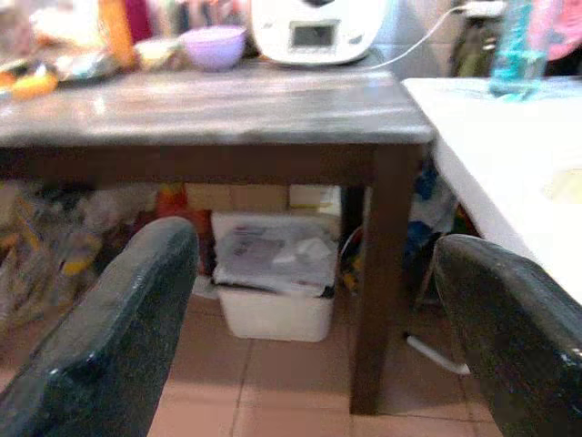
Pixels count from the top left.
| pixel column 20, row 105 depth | 63 centimetres |
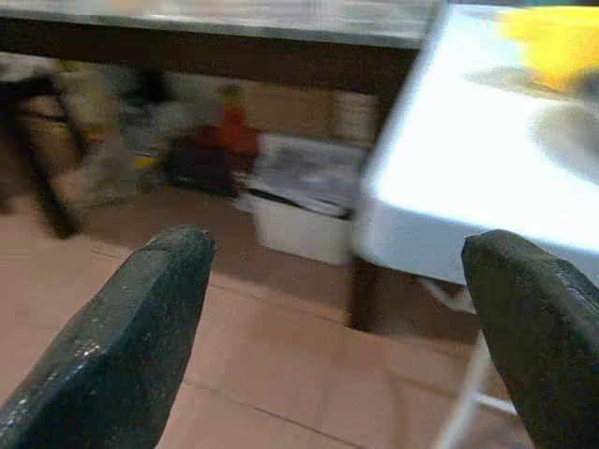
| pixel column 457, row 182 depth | 20 centimetres |
